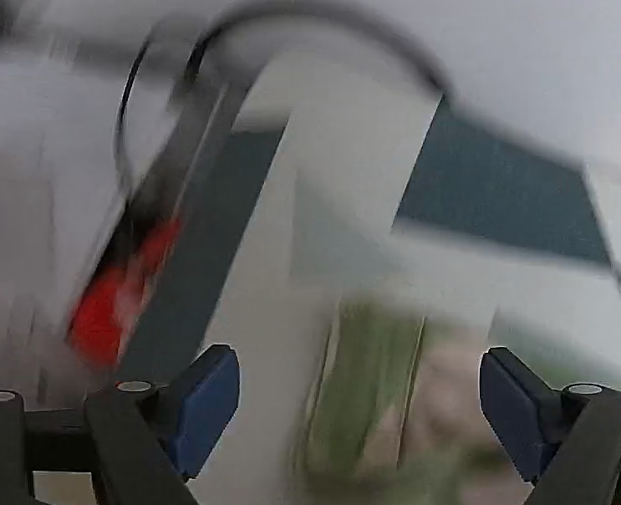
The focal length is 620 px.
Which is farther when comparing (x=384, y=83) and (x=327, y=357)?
(x=384, y=83)

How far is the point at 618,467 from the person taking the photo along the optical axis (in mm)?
72

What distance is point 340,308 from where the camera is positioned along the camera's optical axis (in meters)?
0.247

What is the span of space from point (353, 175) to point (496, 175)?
0.233 ft

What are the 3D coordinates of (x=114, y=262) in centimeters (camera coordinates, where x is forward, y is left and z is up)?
(26.2, 8.5, -0.5)

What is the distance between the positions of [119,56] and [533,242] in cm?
23.3

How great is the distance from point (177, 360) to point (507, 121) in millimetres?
208

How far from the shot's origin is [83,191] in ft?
0.881

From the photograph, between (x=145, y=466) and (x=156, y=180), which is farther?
(x=156, y=180)

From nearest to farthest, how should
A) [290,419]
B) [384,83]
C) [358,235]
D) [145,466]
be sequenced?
[145,466] → [290,419] → [358,235] → [384,83]

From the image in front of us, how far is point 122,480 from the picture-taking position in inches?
2.88

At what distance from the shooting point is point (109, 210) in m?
0.271

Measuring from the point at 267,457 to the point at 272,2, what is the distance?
0.217m

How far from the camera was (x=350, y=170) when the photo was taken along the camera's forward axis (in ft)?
0.920

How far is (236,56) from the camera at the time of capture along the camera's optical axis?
31.1 cm

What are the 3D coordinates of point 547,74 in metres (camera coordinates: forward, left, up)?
(0.289, -0.118, 0.089)

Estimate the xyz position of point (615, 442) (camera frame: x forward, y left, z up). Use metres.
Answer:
(0.077, -0.042, -0.027)

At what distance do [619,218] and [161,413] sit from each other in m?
0.260

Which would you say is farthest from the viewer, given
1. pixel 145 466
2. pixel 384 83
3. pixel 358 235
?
pixel 384 83

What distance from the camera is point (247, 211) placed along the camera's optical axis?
0.267 m

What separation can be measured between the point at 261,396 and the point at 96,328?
0.073m

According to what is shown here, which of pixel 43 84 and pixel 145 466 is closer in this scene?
pixel 145 466

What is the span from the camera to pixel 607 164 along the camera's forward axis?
12.08 inches
